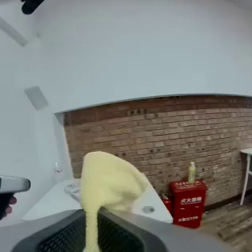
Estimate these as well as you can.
> depth from camera for the cloth at pixel (105, 187)
Give it in centimetres.
10.5 centimetres
> The spot at (130, 83) or the spot at (56, 177): which one is nearer the camera?
the spot at (56, 177)
> The spot at (103, 111) vs the spot at (69, 187): is the first one nearer the camera? (Y/N)
N
> Depth to the spot at (95, 180), please. Give it in centimetres.
10.5 centimetres
> please estimate depth for the spot at (62, 77)
Give it in centimetres.
105.5 centimetres
